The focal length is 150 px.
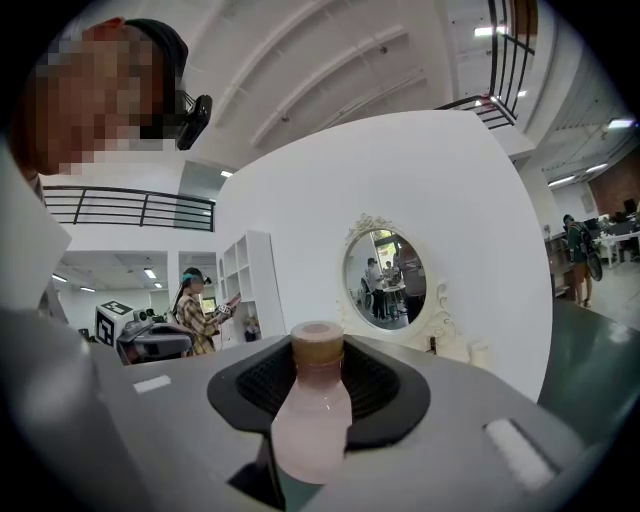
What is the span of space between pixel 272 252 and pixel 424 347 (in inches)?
57.01

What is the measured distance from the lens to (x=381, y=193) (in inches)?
32.94

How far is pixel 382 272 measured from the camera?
0.841 m

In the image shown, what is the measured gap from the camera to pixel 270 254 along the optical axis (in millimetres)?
1510

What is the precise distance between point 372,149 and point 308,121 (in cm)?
443.4

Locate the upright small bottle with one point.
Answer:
(312, 421)

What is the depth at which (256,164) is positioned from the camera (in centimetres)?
189.7

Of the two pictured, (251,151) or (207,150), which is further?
(251,151)

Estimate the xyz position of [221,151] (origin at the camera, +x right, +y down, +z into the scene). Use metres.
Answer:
(-2.938, -3.225, 3.448)

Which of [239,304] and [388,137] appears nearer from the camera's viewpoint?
[388,137]

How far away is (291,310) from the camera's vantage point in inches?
50.61

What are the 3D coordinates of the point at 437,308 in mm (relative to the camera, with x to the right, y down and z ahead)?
(581, 241, 623)

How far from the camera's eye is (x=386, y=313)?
0.813 meters

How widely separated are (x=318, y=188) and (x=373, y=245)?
653mm

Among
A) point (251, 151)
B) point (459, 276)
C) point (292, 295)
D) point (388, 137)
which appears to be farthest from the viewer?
point (251, 151)

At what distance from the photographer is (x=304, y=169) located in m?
1.262

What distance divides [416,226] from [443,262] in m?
0.231

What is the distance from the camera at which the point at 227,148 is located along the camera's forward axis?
3.590 meters
